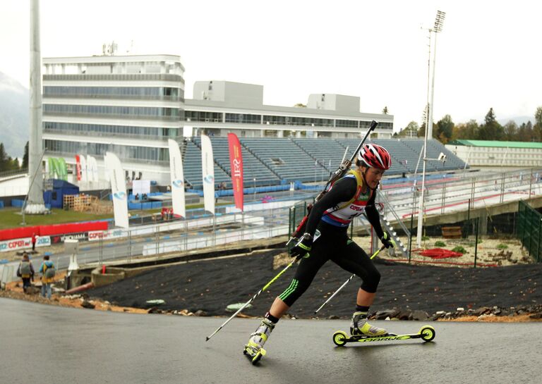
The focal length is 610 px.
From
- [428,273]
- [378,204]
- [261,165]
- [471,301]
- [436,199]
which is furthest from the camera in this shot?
[261,165]

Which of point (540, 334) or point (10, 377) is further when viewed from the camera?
point (540, 334)

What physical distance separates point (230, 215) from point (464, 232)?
15.0 m

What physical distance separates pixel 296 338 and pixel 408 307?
5.16m

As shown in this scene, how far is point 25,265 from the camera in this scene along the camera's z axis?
19000 mm

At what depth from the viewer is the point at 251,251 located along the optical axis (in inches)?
1027

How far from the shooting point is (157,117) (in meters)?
64.9

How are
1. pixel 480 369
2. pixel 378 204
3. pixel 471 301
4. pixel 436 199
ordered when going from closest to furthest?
pixel 480 369 < pixel 378 204 < pixel 471 301 < pixel 436 199

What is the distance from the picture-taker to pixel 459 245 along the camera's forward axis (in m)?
23.0

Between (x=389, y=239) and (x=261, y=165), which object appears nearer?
(x=389, y=239)

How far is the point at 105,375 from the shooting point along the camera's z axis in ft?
17.2

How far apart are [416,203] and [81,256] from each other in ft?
55.7

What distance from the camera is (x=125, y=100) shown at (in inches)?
2653

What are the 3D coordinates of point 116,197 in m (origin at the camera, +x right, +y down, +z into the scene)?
(-8.51, 0.31, 33.75)

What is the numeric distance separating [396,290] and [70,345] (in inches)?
328

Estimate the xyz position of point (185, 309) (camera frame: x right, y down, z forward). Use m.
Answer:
(-2.02, 2.80, 14.52)

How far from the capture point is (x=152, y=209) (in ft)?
162

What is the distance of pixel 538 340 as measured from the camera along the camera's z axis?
6.03 m

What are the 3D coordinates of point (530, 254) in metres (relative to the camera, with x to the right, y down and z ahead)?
(8.24, 1.99, 19.42)

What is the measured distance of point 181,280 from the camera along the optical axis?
1998 cm

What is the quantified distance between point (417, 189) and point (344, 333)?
2651cm

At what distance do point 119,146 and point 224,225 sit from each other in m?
38.0

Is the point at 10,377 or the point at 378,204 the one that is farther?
the point at 378,204
